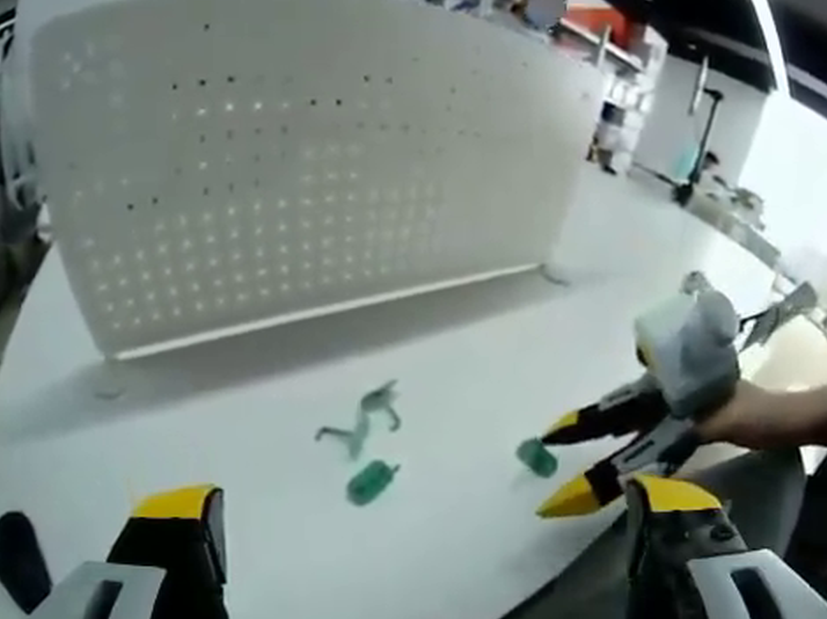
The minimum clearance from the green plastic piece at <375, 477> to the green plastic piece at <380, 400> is 2 cm.
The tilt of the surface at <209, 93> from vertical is 1 degree.
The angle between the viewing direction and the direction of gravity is 53 degrees.
